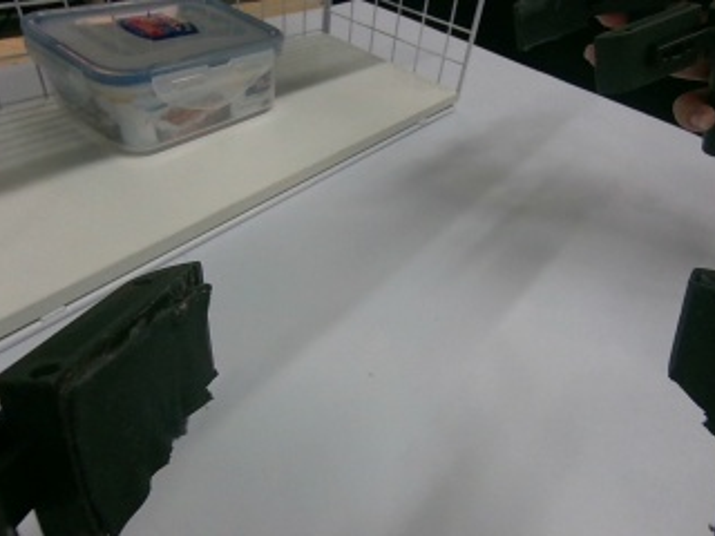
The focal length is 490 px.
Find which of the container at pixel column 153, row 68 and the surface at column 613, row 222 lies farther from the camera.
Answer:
The surface at column 613, row 222 is farther.
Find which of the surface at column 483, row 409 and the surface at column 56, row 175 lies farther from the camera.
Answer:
The surface at column 56, row 175 is farther.
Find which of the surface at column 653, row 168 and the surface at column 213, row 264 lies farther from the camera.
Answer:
The surface at column 653, row 168 is farther.
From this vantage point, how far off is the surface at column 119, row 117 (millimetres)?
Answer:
264 millimetres from the camera.
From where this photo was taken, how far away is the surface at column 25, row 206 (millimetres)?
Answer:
Approximately 242 millimetres.
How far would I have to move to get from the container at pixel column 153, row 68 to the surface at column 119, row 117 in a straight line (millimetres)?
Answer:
Just about 33 millimetres.
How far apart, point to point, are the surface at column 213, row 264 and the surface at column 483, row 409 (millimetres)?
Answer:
It comes to 148 millimetres.
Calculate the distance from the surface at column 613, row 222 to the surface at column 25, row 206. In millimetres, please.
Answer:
Roughly 344 millimetres in a straight line.
